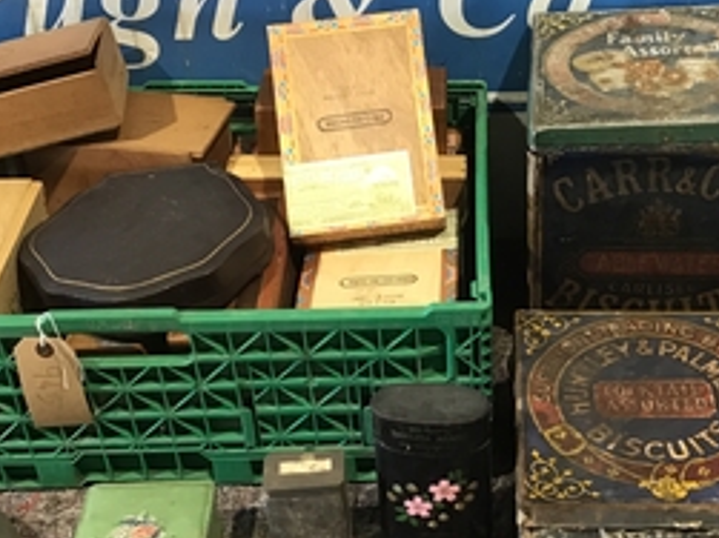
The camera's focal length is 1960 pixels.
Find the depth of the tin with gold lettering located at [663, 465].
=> Estimated at 146.2 cm.
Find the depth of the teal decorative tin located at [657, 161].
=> Estimated at 160.0 cm.
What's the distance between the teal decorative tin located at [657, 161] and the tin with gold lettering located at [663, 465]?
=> 27.2 cm or so.
